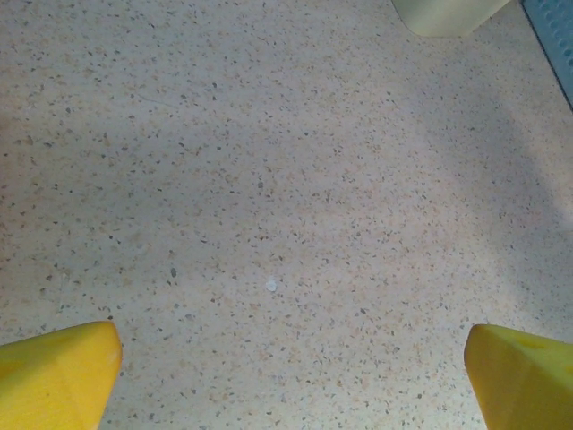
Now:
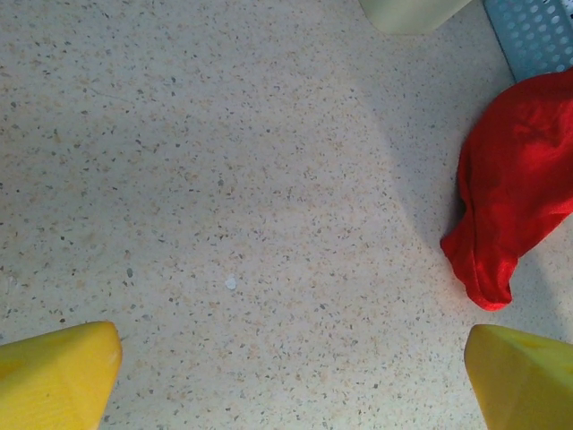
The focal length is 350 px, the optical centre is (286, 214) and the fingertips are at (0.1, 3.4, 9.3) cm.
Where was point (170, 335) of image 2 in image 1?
[212, 335]
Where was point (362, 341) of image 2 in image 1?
[404, 348]
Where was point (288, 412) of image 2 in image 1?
[330, 419]
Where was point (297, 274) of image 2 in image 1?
[337, 277]
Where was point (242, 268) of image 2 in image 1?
[282, 270]
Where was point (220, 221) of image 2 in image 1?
[260, 223]
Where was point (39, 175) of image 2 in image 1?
[90, 176]
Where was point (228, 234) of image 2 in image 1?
[268, 236]
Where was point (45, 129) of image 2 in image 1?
[95, 133]
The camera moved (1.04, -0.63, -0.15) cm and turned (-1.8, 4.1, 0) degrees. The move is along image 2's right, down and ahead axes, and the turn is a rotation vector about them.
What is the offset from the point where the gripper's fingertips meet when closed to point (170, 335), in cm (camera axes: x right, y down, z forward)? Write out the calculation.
Match in image 1: (212, 335)
Lens distortion: small
With the camera's turn undone = (212, 335) rotated by (1.8, -4.1, 0) degrees = (186, 325)
Shift in x = 186 - 170 = 16 px
Pixels from centre = 186 - 286 = -100 px
Depth = (focal length × move right - pixels from centre × move ahead) / shift = (350 × 1.04 - (-100) × (-0.15)) / 16 = (364 - 15) / 16 = 349 / 16 = 21.8 cm
Right of the camera = (x - centre x) × depth / focal length = (170 - 286) × 21.8 / 350 = -7.2 cm
Down from the camera = (y - centre y) × depth / focal length = (335 - 214) × 21.8 / 350 = 7.5 cm
Offset = (right, down, depth) - fingertips = (-7.2, 7.5, 21.8) - (0.1, 3.4, 9.3) = (-7.3, 4.1, 12.5) cm
Is that point where the fingertips would close? no
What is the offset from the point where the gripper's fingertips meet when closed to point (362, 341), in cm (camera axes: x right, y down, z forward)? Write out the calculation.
Match in image 1: (404, 348)
Lens distortion: small
With the camera's turn undone = (404, 348) rotated by (1.8, -4.1, 0) degrees = (376, 333)
Shift in x = 376 - 362 = 14 px
Pixels from centre = 376 - 286 = 90 px
Depth = (focal length × move right - pixels from centre × move ahead) / shift = (350 × 1.04 - 90 × (-0.15)) / 14 = (364 - (-13.5)) / 14 = 377.5 / 14 = 27.0 cm
Right of the camera = (x - centre x) × depth / focal length = (362 - 286) × 27.0 / 350 = 5.9 cm
Down from the camera = (y - centre y) × depth / focal length = (341 - 214) × 27.0 / 350 = 9.8 cm
Offset = (right, down, depth) - fingertips = (5.9, 9.8, 27.0) - (0.1, 3.4, 9.3) = (5.8, 6.4, 17.7) cm
Is that point where the fingertips would close? no
